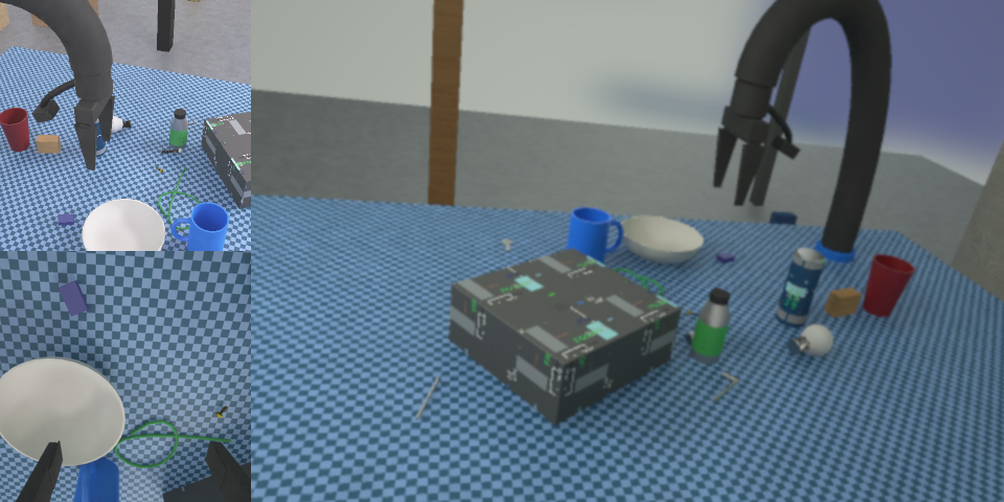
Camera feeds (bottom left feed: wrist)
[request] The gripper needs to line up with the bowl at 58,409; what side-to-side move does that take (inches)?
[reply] Close to 4.0 in to the left.
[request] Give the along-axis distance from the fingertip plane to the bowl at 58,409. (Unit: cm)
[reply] Approx. 16.2 cm.
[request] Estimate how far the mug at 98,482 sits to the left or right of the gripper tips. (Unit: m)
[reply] Roughly 0.041 m to the left.
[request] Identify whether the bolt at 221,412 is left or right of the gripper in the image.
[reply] That's right.
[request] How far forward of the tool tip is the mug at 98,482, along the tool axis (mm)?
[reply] About 120 mm, forward only.
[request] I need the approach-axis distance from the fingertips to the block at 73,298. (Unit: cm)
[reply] 15.4 cm or so.
